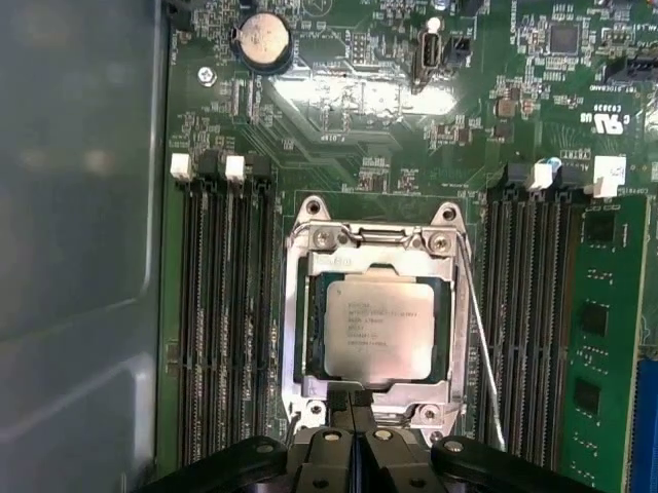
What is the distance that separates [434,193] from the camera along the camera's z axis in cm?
16.8

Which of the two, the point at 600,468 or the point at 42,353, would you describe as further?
the point at 600,468

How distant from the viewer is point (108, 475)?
0.145 meters

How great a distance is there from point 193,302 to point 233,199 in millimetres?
46

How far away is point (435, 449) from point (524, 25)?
0.166m

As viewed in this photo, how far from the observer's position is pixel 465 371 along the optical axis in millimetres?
168

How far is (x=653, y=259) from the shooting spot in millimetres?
169

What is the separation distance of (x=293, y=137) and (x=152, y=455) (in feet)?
0.484

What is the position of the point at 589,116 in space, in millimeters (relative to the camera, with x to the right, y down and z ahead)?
(109, -56, 167)

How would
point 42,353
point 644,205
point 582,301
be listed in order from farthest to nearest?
1. point 582,301
2. point 644,205
3. point 42,353

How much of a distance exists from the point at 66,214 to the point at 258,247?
7.1cm

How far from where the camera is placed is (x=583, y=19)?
166 millimetres

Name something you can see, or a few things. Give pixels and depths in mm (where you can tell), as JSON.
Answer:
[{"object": "silver cpu cover", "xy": [372, 244], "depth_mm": 163}, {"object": "thin wire locking lever", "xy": [482, 348]}]

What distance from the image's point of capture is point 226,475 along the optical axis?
0.093 m

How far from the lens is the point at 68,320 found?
11.4cm

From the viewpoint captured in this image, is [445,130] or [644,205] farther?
[445,130]

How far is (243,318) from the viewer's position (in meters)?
0.169

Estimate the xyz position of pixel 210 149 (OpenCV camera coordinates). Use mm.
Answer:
(-48, -42, 168)
